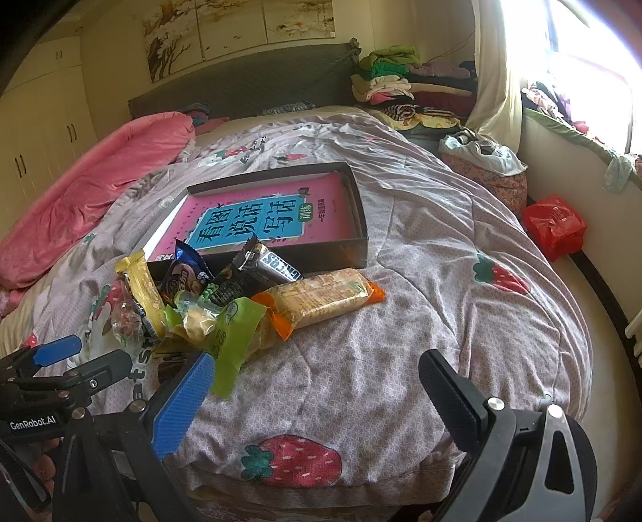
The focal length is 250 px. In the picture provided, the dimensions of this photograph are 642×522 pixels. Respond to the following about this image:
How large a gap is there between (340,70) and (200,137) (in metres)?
1.25

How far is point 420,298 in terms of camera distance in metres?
0.21

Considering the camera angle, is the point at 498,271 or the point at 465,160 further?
the point at 465,160

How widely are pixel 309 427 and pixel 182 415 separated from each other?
10.1cm

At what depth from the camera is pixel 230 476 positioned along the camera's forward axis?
0.421ft

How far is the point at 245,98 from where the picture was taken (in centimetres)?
158.8

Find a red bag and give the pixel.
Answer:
[553, 224]

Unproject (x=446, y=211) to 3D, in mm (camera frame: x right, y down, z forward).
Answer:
(169, -92, 285)

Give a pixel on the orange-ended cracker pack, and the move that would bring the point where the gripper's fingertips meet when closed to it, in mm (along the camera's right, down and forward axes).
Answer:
(321, 301), offset (1, -20, 63)

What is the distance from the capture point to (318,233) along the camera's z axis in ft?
0.94

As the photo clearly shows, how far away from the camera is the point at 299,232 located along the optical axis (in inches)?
11.48

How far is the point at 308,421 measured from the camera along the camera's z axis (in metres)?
0.15

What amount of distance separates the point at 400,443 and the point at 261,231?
271mm

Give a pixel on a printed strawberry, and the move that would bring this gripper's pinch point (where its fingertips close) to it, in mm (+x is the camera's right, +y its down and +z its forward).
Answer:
(292,461), offset (-19, 87, 6)

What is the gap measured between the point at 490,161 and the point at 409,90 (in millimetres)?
797

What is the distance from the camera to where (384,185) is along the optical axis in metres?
0.35

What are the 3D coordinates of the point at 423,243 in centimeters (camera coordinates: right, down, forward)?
(12.2, -4.4, 26.7)

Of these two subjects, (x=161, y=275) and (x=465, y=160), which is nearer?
(x=161, y=275)

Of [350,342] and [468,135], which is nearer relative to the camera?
[350,342]

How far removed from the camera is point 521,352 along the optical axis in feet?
0.50
